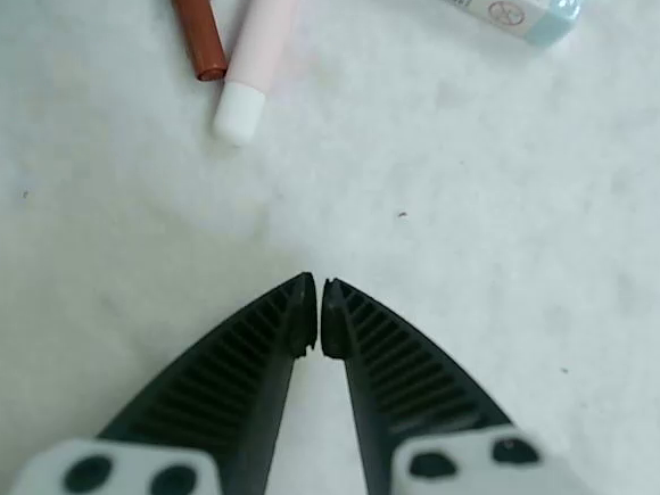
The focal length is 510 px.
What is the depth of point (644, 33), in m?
0.208
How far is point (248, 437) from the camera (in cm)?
8.8
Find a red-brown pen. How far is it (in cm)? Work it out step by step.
Location: (195, 17)
Opposite edges: (178, 23), (212, 14)
Apparent size = √((212 - 178)² + (23 - 14)²) = 35 px
Actual size ≈ 1.2 cm
Depth = focal length · actual size / apparent size = 510 · 1.2 / 35 = 17.5 cm
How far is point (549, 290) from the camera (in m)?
0.188
